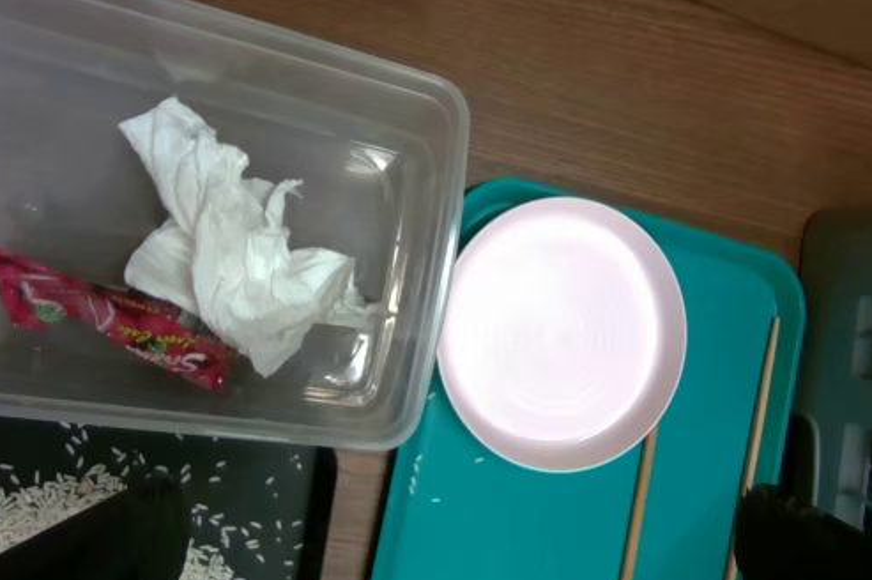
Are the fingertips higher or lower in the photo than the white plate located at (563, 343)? In the photo, the fingertips appear lower than the white plate located at (563, 343).
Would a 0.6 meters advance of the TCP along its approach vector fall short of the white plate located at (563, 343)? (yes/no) No.
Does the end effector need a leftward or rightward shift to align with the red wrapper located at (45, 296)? I'm going with left.
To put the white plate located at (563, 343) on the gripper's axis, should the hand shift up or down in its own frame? In the gripper's frame, the vertical direction toward the white plate located at (563, 343) is down.
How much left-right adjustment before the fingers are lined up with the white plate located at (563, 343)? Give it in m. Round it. Around 0.07 meters to the right.
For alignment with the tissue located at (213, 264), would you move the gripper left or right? Left, as far as I can tell.
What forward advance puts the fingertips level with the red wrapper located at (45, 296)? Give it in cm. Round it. Close to 20 centimeters.
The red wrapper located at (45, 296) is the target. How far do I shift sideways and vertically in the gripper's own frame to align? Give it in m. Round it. The gripper should go 0.22 meters to the left and 0.06 meters down.
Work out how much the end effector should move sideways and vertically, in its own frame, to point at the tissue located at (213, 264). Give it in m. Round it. In the tool frame, pointing the fingers straight at the tissue located at (213, 264) calls for a shift of 0.13 meters to the left and 0.04 meters down.
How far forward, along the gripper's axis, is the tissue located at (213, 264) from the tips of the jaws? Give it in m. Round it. 0.21 meters or so.
